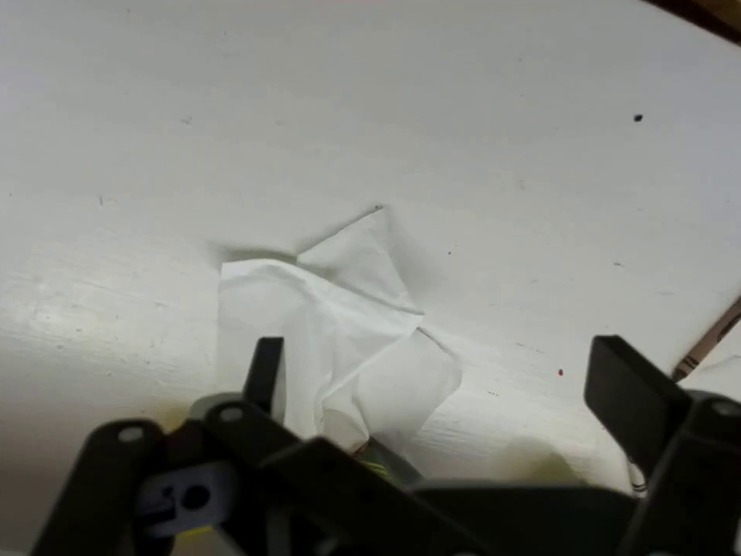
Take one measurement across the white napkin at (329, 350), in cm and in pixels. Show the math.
Actual size: about 12.6 cm
Edges: (297, 257), (362, 443)
Apparent size = sqrt((362 - 297)^2 + (443 - 257)^2) = 197 px
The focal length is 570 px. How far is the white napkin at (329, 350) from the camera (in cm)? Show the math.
Depth = focal length * actual size / apparent size = 570 * 12.6 / 197 = 36.5 cm
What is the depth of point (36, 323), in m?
0.33
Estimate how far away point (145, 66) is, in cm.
30.6
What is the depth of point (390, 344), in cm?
32.2
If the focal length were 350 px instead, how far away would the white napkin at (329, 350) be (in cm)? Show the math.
Depth = focal length * actual size / apparent size = 350 * 12.6 / 197 = 22.4 cm
